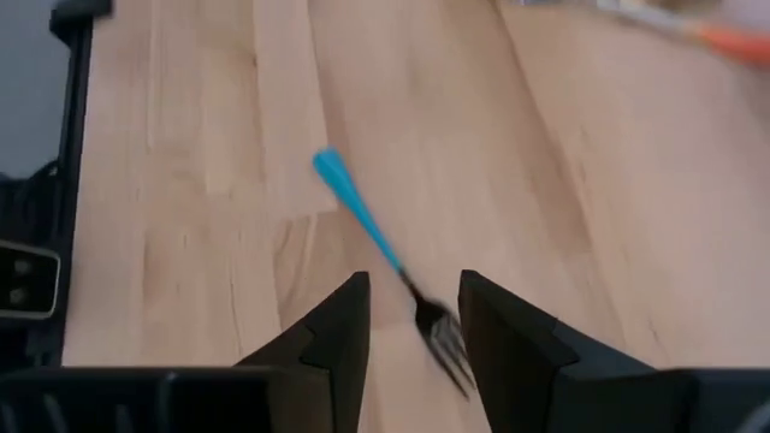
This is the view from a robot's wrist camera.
The Euclidean distance from the gripper fingertips to the fork at x=437, y=322 is 11 centimetres.
